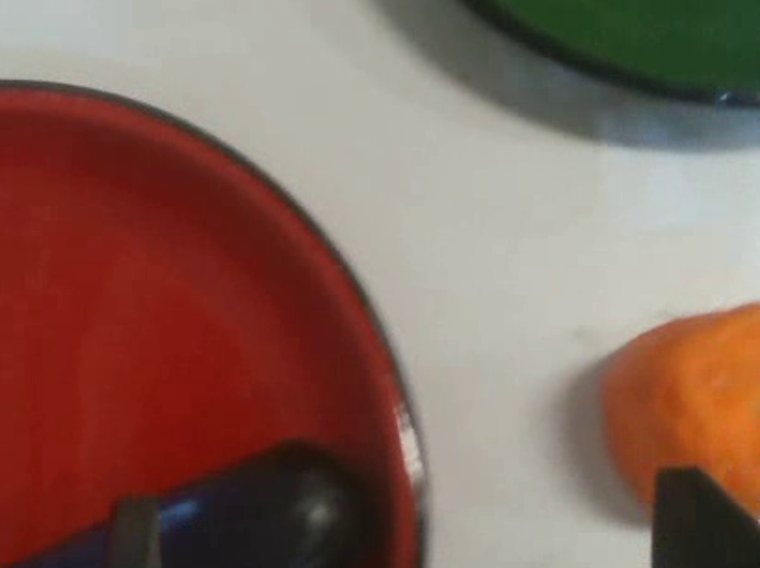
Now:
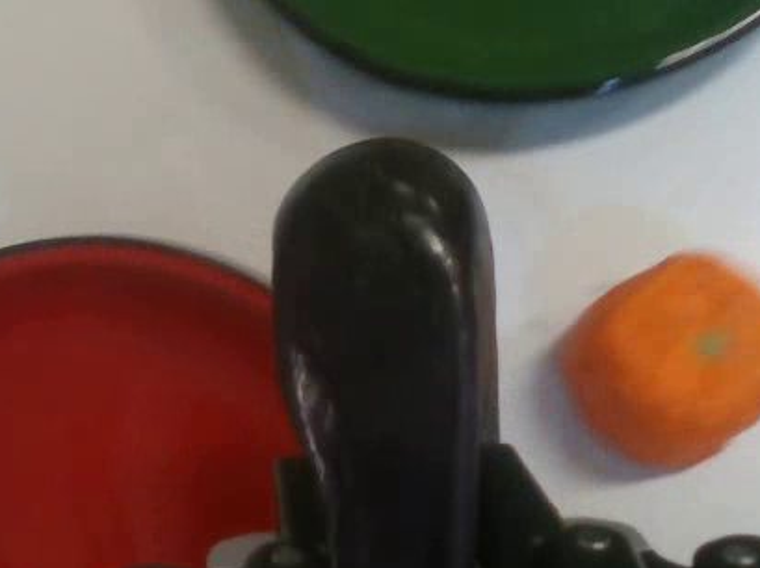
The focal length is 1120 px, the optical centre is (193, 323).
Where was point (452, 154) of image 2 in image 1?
[545, 123]
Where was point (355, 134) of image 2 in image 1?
[447, 71]
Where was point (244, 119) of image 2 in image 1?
[329, 19]
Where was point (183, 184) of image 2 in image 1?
[242, 72]
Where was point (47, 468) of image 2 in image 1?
[8, 337]
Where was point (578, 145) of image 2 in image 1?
[685, 152]
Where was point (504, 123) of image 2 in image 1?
[612, 105]
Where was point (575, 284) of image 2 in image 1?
[636, 302]
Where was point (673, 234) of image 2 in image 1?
[758, 278]
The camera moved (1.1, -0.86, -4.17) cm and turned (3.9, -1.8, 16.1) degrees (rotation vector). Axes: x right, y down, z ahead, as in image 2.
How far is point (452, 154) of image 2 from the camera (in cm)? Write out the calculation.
Same point in image 1: (545, 123)
Lens distortion: small
Without the rotation = (545, 123) rotated by (-3.9, 1.8, -16.1) degrees = (520, 104)
Shift in x = 520 − 452 = 68 px
Pixels from centre = 520 − 193 = 327 px
Depth = (focal length × move right − pixels from centre × move ahead) ÷ shift = (1120 × 1.1 − 327 × (-4.17)) ÷ 68 = (1232 − (-1363.59)) ÷ 68 = 2595.59 ÷ 68 = 38.2 cm
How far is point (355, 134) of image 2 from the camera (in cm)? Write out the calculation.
Same point in image 1: (447, 71)
Lens distortion: small
Without the rotation = (447, 71) rotated by (-3.9, 1.8, -16.1) degrees = (411, 83)
Shift in x = 411 − 355 = 56 px
Pixels from centre = 411 − 193 = 218 px
Depth = (focal length × move right − pixels from centre × move ahead) ÷ shift = (1120 × 1.1 − 218 × (-4.17)) ÷ 56 = (1232 − (-909.06)) ÷ 56 = 2141.06 ÷ 56 = 38.2 cm
